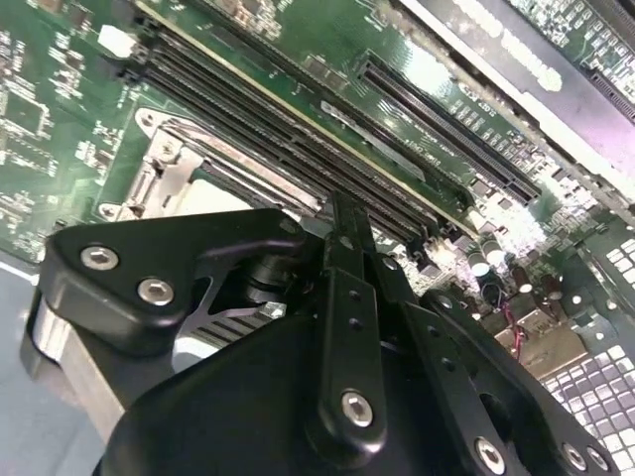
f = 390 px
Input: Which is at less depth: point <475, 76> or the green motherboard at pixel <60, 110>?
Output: point <475, 76>
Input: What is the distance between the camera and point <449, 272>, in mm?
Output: approximately 199 millimeters
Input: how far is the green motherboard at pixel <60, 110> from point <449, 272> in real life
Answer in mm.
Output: approximately 193 millimeters
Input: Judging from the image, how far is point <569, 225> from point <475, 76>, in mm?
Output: approximately 133 millimeters
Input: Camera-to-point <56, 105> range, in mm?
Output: approximately 162 millimeters
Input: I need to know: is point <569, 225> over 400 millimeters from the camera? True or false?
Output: false
